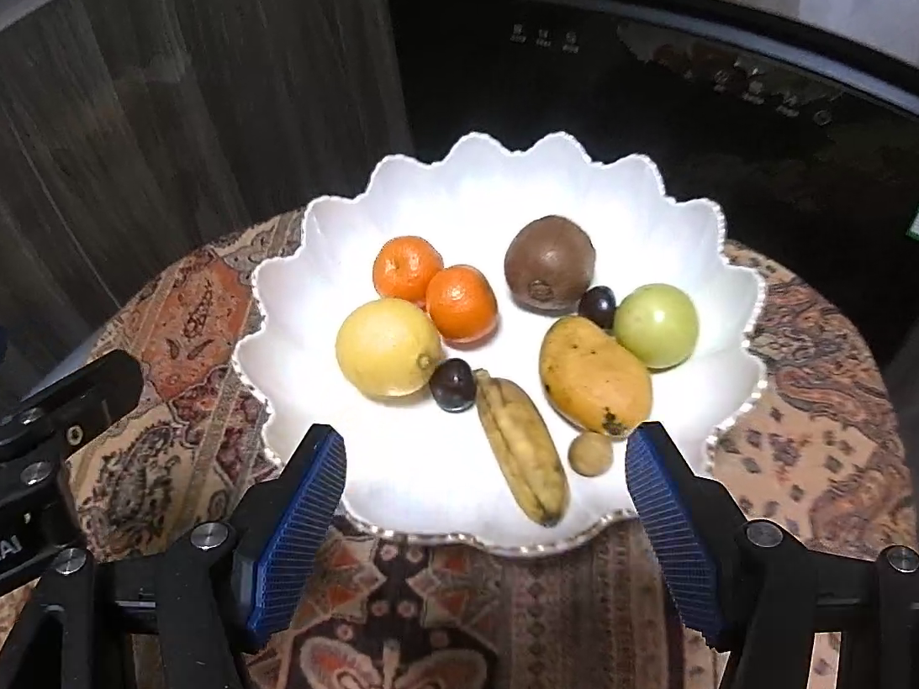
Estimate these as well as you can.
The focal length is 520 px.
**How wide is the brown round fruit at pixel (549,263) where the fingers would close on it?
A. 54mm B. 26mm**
A.

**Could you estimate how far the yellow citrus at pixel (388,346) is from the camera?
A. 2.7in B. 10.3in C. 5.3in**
B.

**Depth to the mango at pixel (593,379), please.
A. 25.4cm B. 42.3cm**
A.

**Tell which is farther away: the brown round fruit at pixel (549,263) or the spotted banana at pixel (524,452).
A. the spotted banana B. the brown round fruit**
B.

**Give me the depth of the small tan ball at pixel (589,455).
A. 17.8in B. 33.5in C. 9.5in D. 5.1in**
C.

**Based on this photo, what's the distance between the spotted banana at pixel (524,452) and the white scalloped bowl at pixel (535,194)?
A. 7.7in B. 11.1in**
A.

